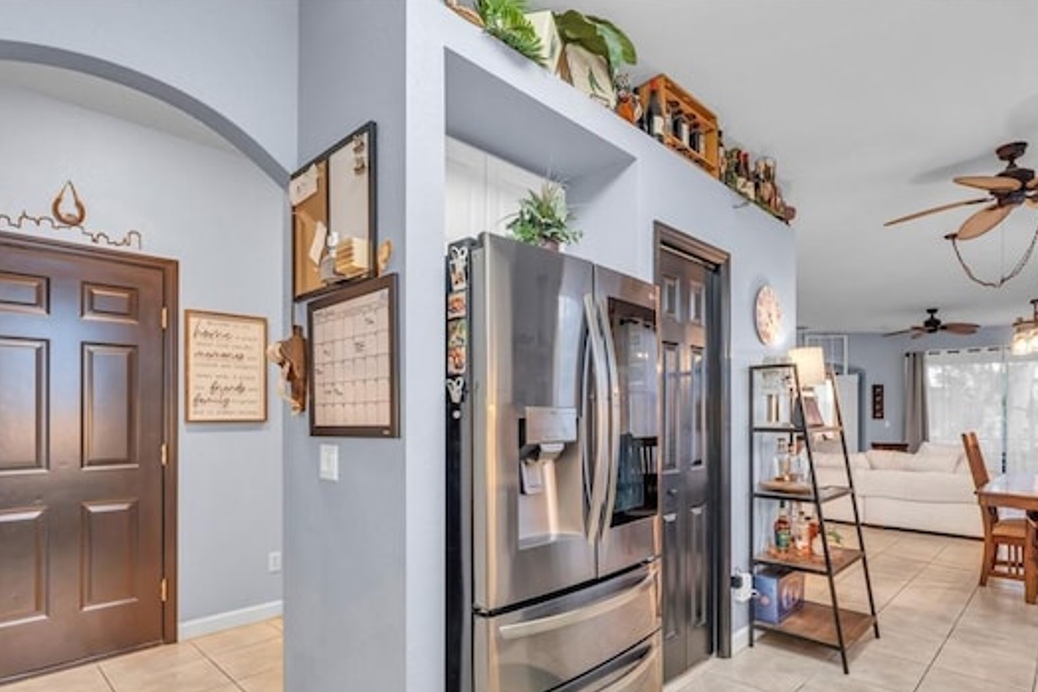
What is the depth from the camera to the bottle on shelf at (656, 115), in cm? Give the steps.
Opposite edges: (653, 90), (658, 139)
Actual span across the view ≈ 22.2 cm
Span in pixels = √((658 − 653)² + (139 − 90)²) = 49 px
Focal length ≈ 590 px
Depth = focal length × actual span / span in pixels = 590 × 22.2 / 49 = 267.3 cm
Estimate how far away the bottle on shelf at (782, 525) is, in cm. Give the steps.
Opposite edges: (782, 504), (784, 552)
Actual span across the view ≈ 27.4 cm
Span in pixels = √((784 − 782)² + (552 − 504)²) = 48 px
Depth = focal length × actual span / span in pixels = 590 × 27.4 / 48 = 336.8 cm
